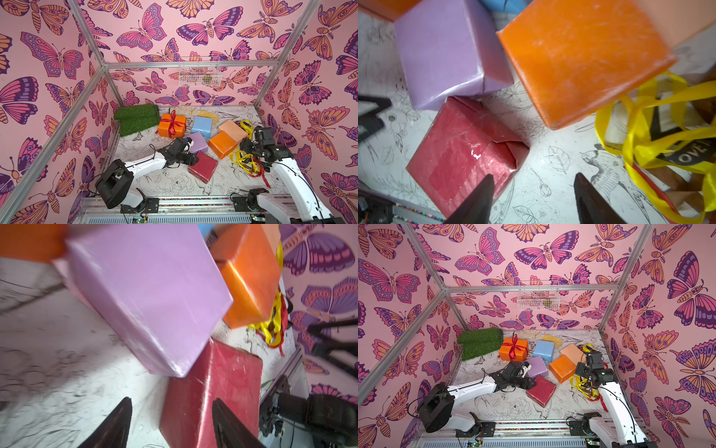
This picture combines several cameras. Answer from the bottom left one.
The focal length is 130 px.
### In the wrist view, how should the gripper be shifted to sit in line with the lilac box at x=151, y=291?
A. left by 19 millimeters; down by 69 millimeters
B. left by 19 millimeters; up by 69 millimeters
B. left by 19 millimeters; up by 69 millimeters

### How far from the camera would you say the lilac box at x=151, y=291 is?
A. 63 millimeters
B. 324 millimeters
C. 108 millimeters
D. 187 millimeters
C. 108 millimeters

